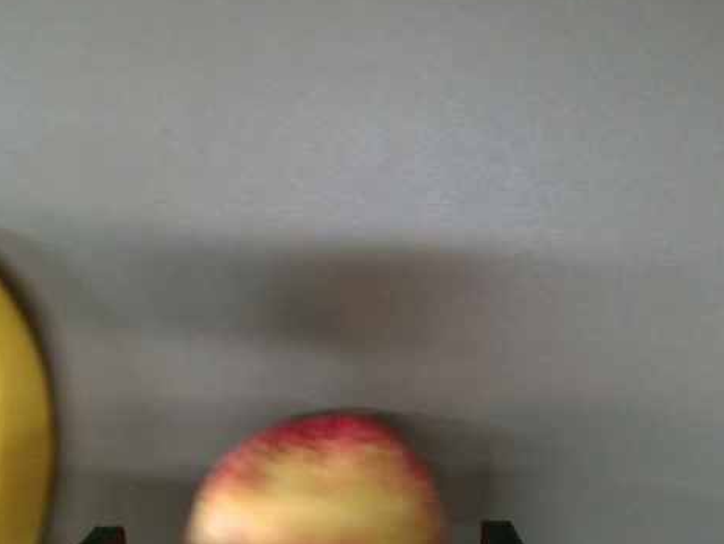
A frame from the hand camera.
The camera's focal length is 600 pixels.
Q1. Along the viewing direction, how far away is the spot at (111, 289)?
A1. 192 mm

Q2. What distance separates the spot at (264, 145) from the camera?
A2. 186 mm

Q3. What depth would a depth sensor at the camera report for the spot at (69, 352)?
A3. 194 mm

Q4. Roughly how far is the spot at (264, 145) from the spot at (376, 94) in the actual scene?
A4. 37 mm

Q5. Range to the spot at (204, 356)?
A5. 191 mm

